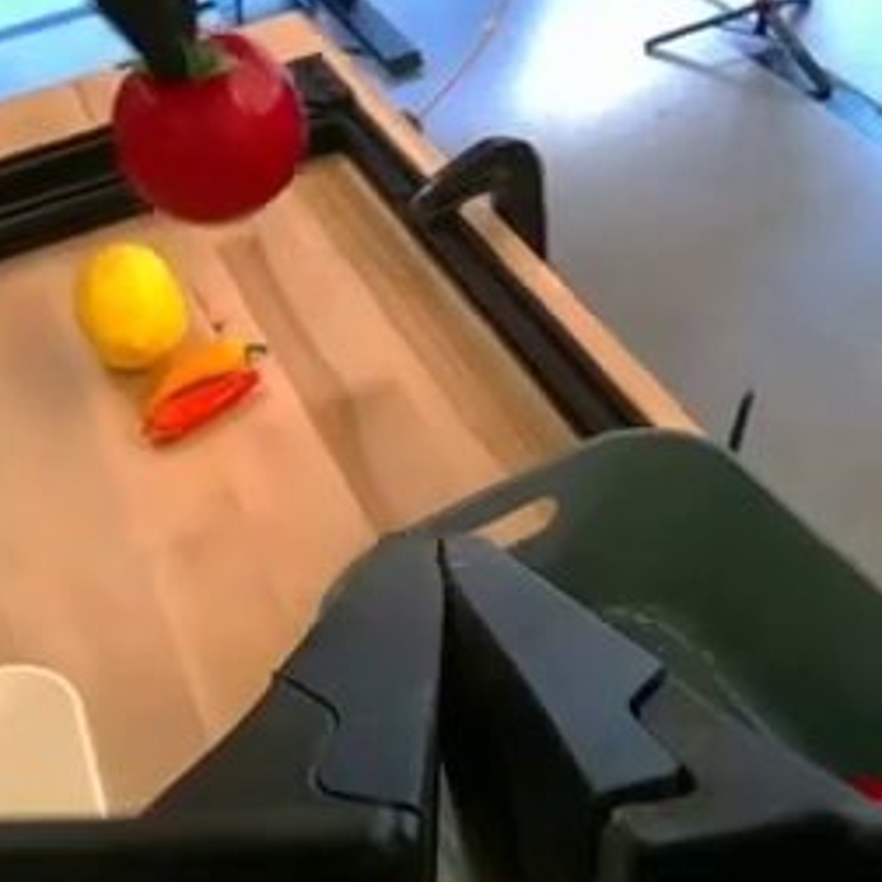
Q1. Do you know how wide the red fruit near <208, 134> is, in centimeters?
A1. ~6.6 centimeters

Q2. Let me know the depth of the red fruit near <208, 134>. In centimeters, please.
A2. ~38.4 centimeters

